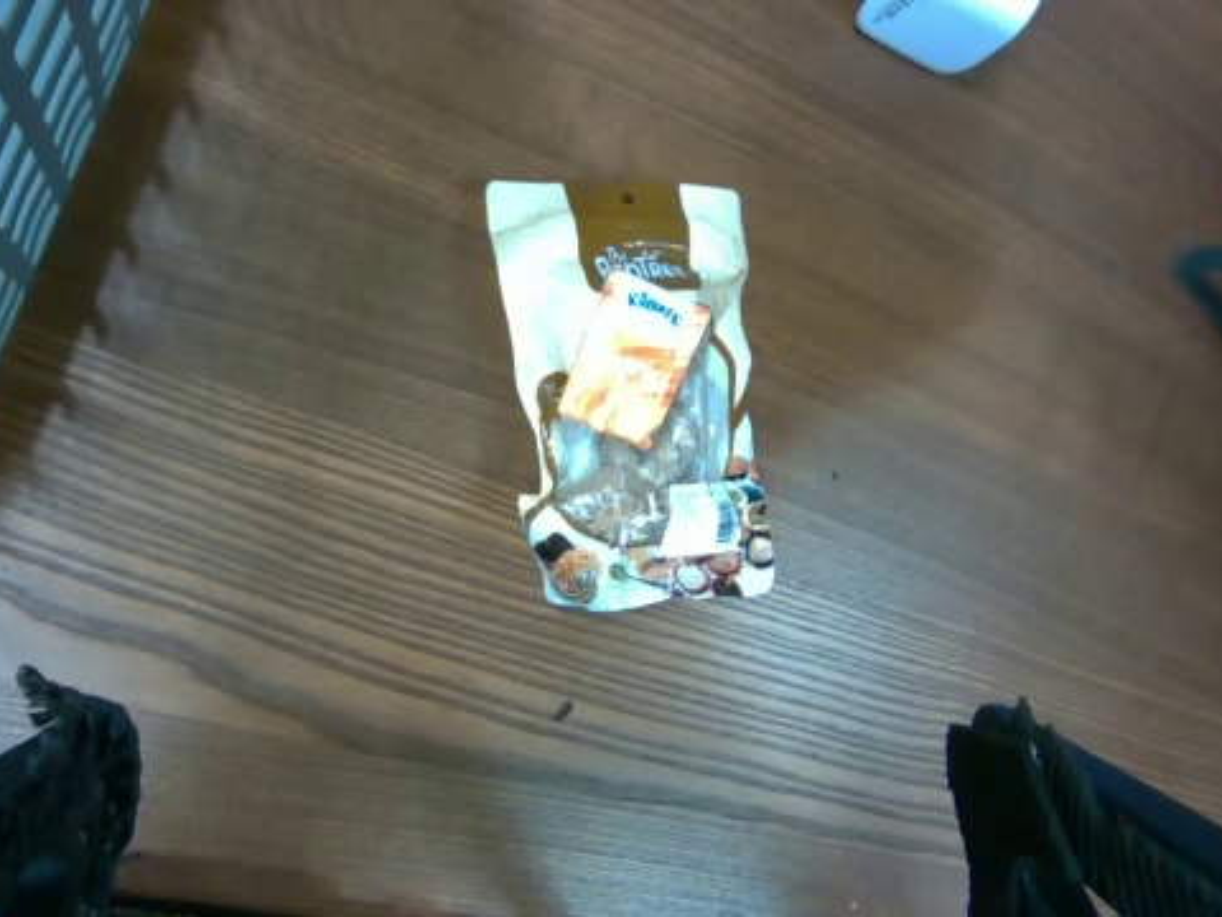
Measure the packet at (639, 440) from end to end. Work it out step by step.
Physical span: about 22.1 cm
Edges: (612, 184), (657, 600)
Span in the image = sqrt((657 - 612)^2 + (600 - 184)^2) = 418 px
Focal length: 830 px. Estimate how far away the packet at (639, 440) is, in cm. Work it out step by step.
Depth = focal length * physical span / span in the image = 830 * 22.1 / 418 = 43.9 cm
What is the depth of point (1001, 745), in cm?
8.5
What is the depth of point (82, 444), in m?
0.37
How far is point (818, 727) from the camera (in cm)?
50.0
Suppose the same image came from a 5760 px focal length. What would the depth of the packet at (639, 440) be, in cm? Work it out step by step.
Depth = focal length * physical span / span in the image = 5760 * 22.1 / 418 = 304.5 cm
